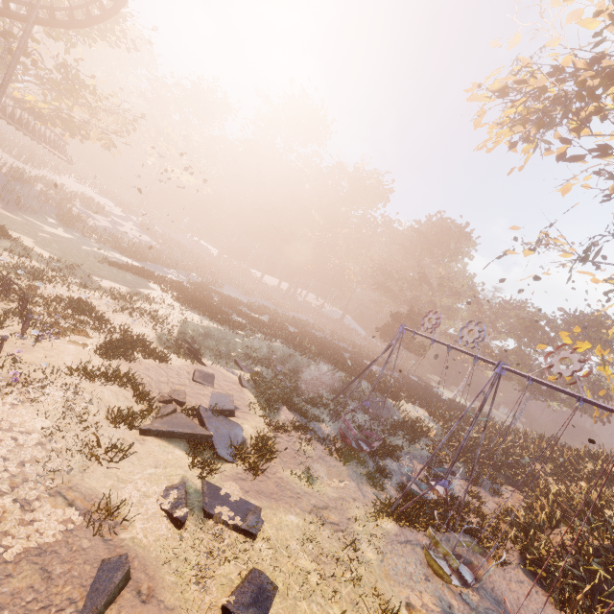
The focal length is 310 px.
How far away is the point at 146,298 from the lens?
63.3 feet

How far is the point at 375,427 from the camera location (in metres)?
18.7

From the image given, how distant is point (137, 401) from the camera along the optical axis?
31.0 feet

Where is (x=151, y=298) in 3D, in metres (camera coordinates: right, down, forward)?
(-10.37, -0.54, 20.42)

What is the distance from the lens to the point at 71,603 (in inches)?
173

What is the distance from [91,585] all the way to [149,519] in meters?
1.45

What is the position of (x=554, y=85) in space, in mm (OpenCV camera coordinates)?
(13682, -12200, 16938)

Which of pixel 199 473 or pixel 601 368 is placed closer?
pixel 199 473

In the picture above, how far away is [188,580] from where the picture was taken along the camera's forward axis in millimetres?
5395

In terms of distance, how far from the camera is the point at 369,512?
9.77 metres

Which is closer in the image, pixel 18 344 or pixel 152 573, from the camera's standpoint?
pixel 152 573

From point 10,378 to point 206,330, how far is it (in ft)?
37.3

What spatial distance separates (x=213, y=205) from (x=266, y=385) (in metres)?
58.5

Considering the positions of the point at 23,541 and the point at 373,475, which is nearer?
the point at 23,541

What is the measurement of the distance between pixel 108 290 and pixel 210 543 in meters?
17.0

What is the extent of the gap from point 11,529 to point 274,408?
32.0 feet

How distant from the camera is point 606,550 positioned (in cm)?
1070

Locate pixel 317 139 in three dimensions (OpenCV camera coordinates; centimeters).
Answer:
(216, -3592, 6588)

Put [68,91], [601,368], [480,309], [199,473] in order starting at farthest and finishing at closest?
1. [480,309]
2. [68,91]
3. [601,368]
4. [199,473]

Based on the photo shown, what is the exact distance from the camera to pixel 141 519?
6.04m

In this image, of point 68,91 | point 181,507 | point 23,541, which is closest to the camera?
point 23,541

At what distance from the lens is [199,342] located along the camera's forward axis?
60.1ft

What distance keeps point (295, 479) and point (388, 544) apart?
314cm
